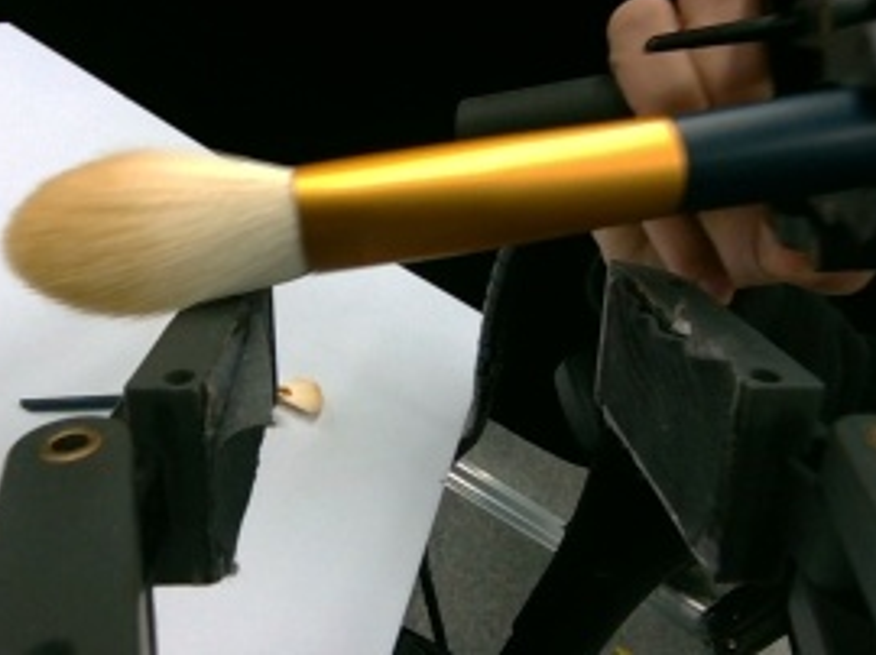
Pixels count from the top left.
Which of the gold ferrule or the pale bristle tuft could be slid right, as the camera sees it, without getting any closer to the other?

The gold ferrule

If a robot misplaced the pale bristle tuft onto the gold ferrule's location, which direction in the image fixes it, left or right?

Left

